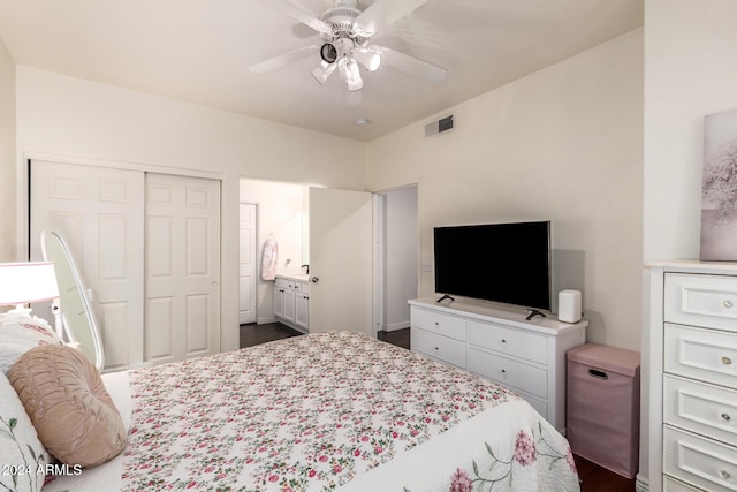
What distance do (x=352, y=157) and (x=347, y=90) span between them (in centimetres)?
242

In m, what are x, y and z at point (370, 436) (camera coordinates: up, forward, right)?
(-0.66, 1.21, 0.01)

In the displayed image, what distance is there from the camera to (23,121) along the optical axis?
2.71m

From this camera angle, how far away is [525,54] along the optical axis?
98.8 inches

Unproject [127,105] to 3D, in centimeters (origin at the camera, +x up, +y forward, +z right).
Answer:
(124, 310, -213)

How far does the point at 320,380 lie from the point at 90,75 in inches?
122

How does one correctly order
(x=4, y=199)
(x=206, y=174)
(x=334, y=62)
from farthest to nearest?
1. (x=206, y=174)
2. (x=4, y=199)
3. (x=334, y=62)

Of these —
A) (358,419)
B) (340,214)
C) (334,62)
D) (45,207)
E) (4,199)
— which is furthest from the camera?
(340,214)

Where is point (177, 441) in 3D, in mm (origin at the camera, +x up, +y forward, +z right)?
(-662, 1186, -644)

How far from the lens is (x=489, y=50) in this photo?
2445 millimetres

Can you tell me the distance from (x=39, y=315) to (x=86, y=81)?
1953mm

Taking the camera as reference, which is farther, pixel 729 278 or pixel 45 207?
pixel 45 207

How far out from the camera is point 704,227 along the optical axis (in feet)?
5.30

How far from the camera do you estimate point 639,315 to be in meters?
2.24

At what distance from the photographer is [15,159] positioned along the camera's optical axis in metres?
2.67

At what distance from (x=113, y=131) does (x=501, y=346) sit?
3659 mm

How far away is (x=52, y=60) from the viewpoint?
262 centimetres

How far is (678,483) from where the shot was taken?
1.49 metres

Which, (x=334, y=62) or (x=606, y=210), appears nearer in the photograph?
(x=334, y=62)

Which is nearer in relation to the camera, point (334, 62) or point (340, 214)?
point (334, 62)

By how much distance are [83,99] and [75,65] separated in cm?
32

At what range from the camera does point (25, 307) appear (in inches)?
102

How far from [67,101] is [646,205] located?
13.7 feet
